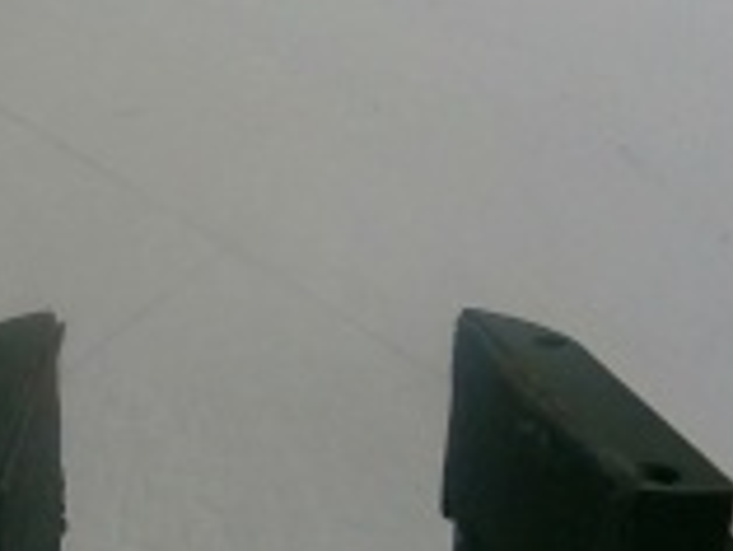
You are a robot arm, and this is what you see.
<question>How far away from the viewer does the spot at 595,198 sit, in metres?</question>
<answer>0.230</answer>
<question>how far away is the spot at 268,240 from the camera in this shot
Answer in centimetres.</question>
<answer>20.5</answer>
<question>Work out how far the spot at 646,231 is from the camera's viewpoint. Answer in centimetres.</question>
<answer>22.5</answer>
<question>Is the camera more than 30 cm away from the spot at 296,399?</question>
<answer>No.</answer>
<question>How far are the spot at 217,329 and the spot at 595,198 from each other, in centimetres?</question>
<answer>9.1</answer>
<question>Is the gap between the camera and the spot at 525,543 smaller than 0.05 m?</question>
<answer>No.</answer>
